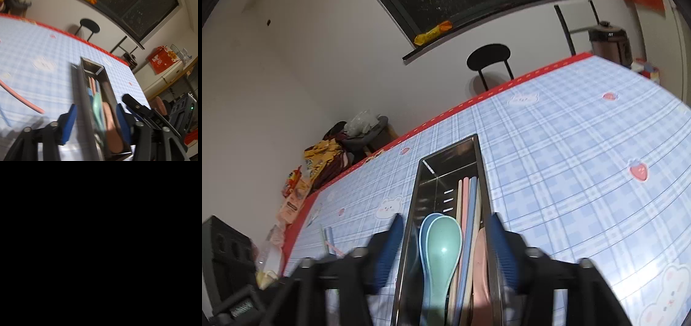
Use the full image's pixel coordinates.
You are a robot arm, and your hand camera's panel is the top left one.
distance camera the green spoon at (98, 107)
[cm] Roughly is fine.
22 centimetres
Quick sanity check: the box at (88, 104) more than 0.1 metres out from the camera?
Yes
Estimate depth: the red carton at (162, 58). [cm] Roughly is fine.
147 centimetres
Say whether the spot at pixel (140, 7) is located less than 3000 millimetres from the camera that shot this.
Yes
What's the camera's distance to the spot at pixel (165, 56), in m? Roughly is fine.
1.43 metres
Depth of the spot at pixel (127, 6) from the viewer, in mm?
1018 millimetres
